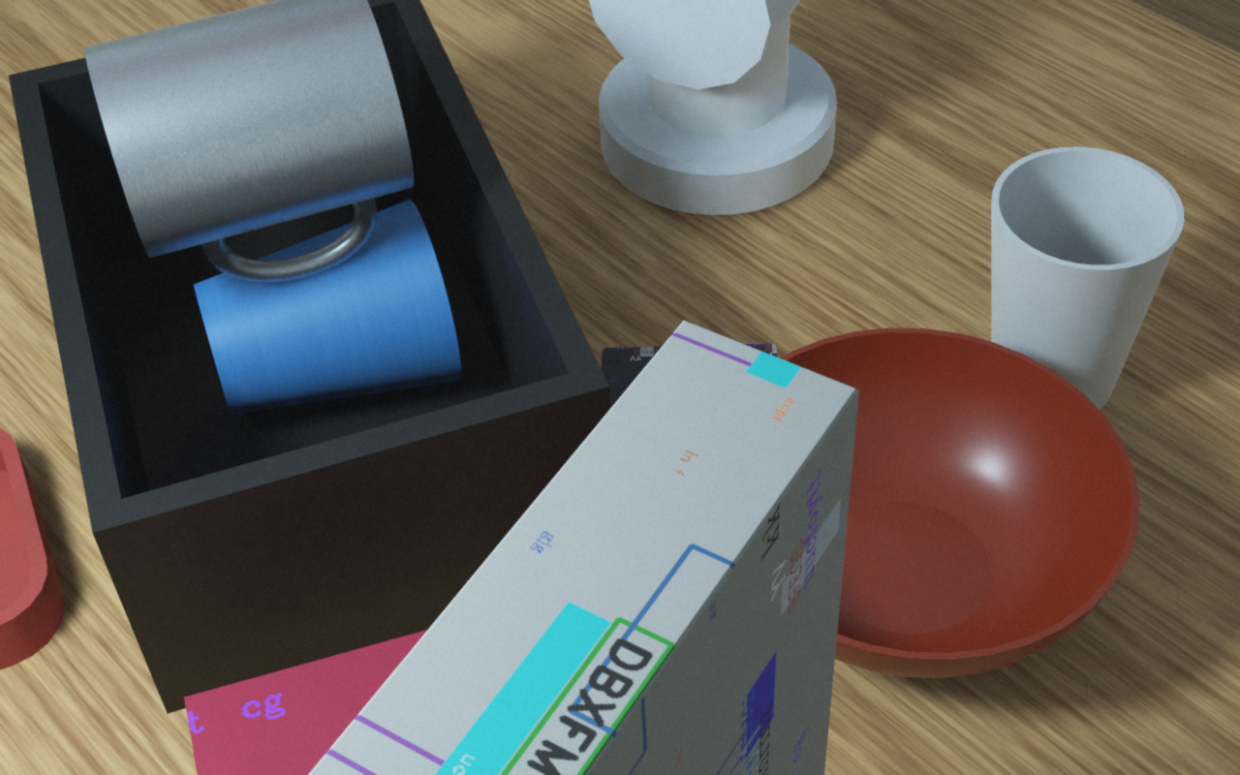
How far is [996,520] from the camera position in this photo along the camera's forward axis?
76.4 cm

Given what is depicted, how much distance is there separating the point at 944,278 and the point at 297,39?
1.180ft

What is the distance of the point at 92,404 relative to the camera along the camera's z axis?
67.6 cm

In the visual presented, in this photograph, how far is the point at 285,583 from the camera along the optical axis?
27.07 inches

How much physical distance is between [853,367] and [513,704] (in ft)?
1.399

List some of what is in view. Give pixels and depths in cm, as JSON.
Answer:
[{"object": "mug", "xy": [254, 128], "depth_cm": 68.3}, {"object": "bowl", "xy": [971, 503], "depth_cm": 77.2}]

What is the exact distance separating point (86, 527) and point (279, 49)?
247 millimetres

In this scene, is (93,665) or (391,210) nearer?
(93,665)

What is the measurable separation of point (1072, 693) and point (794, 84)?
1.250 ft

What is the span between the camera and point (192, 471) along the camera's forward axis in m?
0.807

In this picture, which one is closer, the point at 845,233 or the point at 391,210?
the point at 391,210

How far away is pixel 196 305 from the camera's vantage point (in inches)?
34.81

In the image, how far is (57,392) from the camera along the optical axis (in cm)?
84.9

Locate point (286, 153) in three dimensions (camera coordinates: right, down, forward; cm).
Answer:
(-13.3, -9.3, 69.1)

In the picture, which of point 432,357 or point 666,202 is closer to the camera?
point 432,357

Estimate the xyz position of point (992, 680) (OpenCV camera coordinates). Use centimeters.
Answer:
(15.4, 12.1, 71.5)

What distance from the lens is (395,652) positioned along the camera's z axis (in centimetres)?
64.3

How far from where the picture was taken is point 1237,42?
2.294 meters
